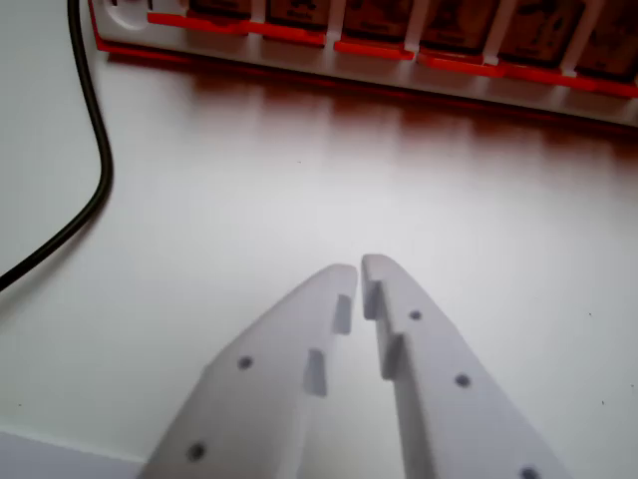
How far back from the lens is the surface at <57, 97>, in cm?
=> 15
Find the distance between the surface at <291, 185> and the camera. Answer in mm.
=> 149
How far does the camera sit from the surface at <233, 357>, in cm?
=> 6
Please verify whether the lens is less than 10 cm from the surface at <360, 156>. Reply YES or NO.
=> NO
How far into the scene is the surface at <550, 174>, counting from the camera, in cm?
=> 15
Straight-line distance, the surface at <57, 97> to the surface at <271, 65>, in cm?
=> 10
